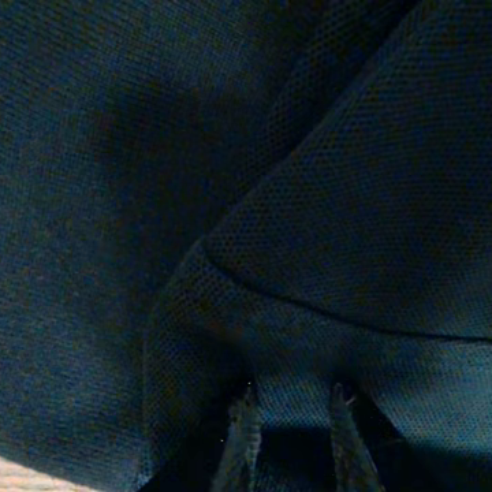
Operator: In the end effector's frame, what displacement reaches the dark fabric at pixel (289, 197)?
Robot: left 0.0 centimeters, up 4.2 centimeters and forward 1.2 centimeters
